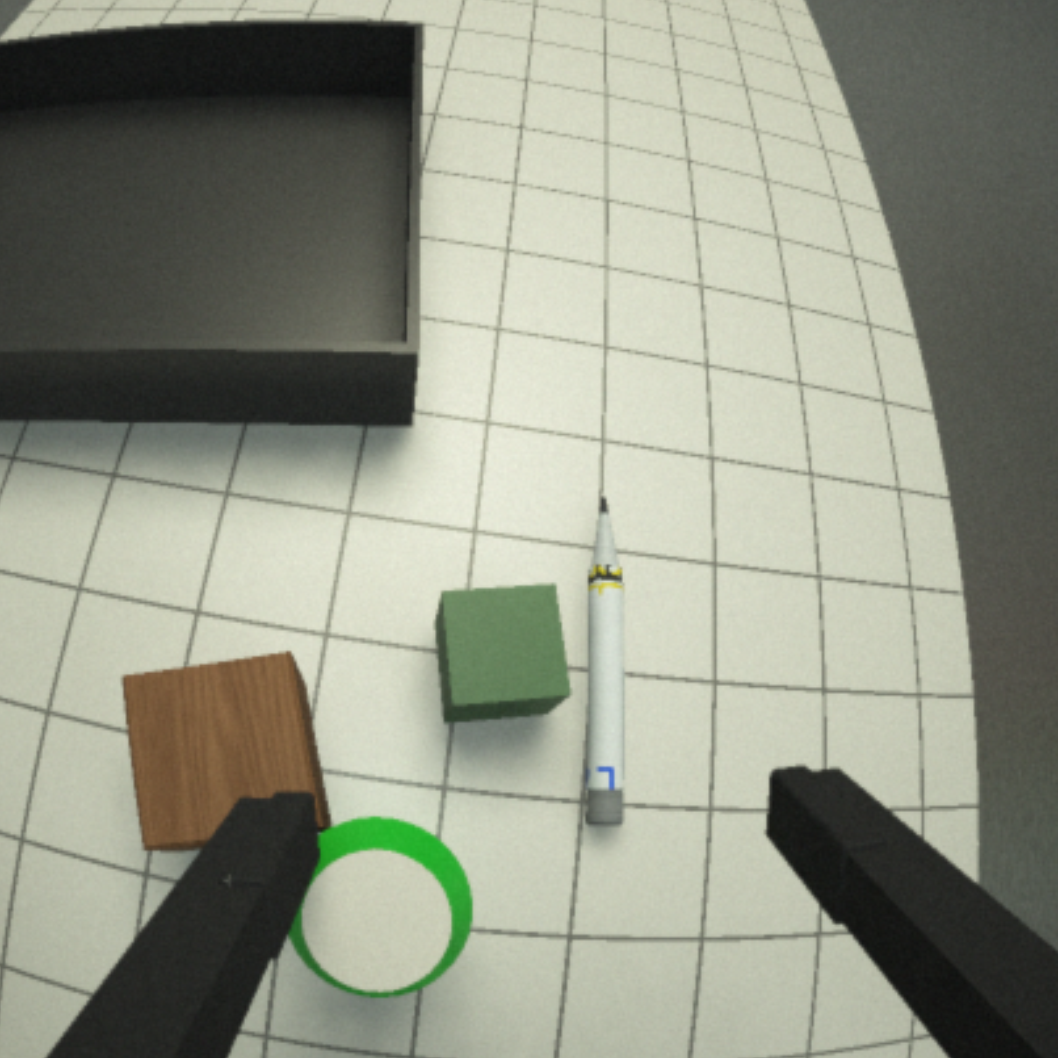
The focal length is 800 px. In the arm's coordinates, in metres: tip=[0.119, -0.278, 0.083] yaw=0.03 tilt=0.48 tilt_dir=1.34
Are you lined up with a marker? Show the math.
Marker: pixel (605, 681)
Where the gripper would land: (473, 833)
Gap right in the picture ≈ 0.047 m
Gap up in the picture ≈ 0.052 m
Picture right, in the arm's axes = (cos(yaw), sin(yaw)) = (cos(0.03), sin(0.03)) = (1.000, 0.030)
Picture up, in the arm's axes = (-sin(yaw), cos(yaw)) = (-0.030, 1.000)
Move = gap right · picture right + gap up · picture up = 0.047 · (1.000, 0.030) + 0.052 · (-0.030, 1.000) = (0.045, 0.053) m
New position = tip + move = (0.119, -0.278) + (0.045, 0.053) = (0.164, -0.225) m
Distance to move = √(0.045² + 0.053²) = 0.070 m
Lined up (within 0.02 m)? 0.070 ≥ 0.02, so no
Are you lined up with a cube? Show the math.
Cube: pixel (219, 744)
Where the gripper would land: (473, 833)
Gap right in the picture ≈ -0.077 m
Gap up in the picture ≈ 0.023 m
Picture right, in the arm's axes = (cos(yaw), sin(yaw)) = (cos(0.03), sin(0.03)) = (1.000, 0.030)
Picture up, in the arm's axes = (-sin(yaw), cos(yaw)) = (-0.030, 1.000)
Move = gap right · picture right + gap up · picture up = -0.077 · (1.000, 0.030) + 0.023 · (-0.030, 1.000) = (-0.078, 0.021) m
New position = tip + move = (0.119, -0.278) + (-0.078, 0.021) = (0.041, -0.257) m
Distance to move = √((-0.078)² + 0.021²) = 0.081 m
Lined up (within 0.02 m)? 0.081 ≥ 0.02, so no
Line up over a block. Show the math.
Block: pixel (500, 652)
Where the gripper would land: (473, 833)
Gap right in the picture ≈ 0.007 m
Gap up in the picture ≈ 0.057 m
Picture right, in the arm's axes = (cos(yaw), sin(yaw)) = (cos(0.03), sin(0.03)) = (1.000, 0.030)
Picture up, in the arm's axes = (-sin(yaw), cos(yaw)) = (-0.030, 1.000)
Move = gap right · picture right + gap up · picture up = 0.007 · (1.000, 0.030) + 0.057 · (-0.030, 1.000) = (0.005, 0.057) m
New position = tip + move = (0.119, -0.278) + (0.005, 0.057) = (0.124, -0.221) m
Distance to move = √(0.005² + 0.057²) = 0.057 m
Lined up already (within 0.02 m)? 0.057 ≥ 0.02, so no
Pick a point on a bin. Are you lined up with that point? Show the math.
Bin: pixel (140, 234)
Where the gripper would land: (473, 833)
Gap right in the picture ≈ -0.155 m
Gap up in the picture ≈ 0.262 m
Picture right, in the arm's axes = (cos(yaw), sin(yaw)) = (cos(0.03), sin(0.03)) = (1.000, 0.030)
Picture up, in the arm's axes = (-sin(yaw), cos(yaw)) = (-0.030, 1.000)
Move = gap right · picture right + gap up · picture up = -0.155 · (1.000, 0.030) + 0.262 · (-0.030, 1.000) = (-0.163, 0.257) m
New position = tip + move = (0.119, -0.278) + (-0.163, 0.257) = (-0.044, -0.021) m
Distance to move = √((-0.163)² + 0.257²) = 0.304 m
Lined up (within 0.02 m)? 0.304 ≥ 0.02, so no
